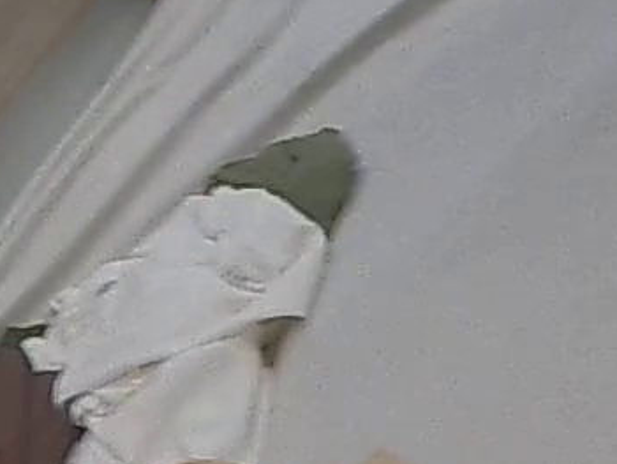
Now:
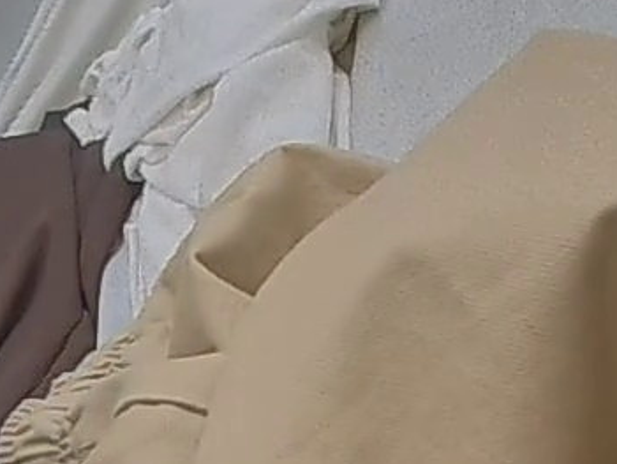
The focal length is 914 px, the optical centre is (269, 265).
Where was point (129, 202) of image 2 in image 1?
[72, 443]
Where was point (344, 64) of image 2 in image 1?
[270, 360]
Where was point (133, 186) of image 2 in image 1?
[77, 430]
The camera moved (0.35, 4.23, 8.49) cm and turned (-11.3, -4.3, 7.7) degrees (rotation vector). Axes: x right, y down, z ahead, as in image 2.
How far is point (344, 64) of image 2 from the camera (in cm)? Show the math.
In image 1: (270, 360)
Lens distortion: small
Corrected for the turn = (270, 360) rotated by (11.3, 4.3, -7.7) degrees = (339, 174)
Parallax in y = 174 − 64 = 110 px
Pixels from centre = 174 − 265 = -91 px
Depth = (focal length × move down − pixels from centre × move ahead) / parallax = (914 × 4.23 − (-91) × 8.49) / 110 = (3866.22 − (-772.59)) / 110 = 4638.81 / 110 = 42.2 cm
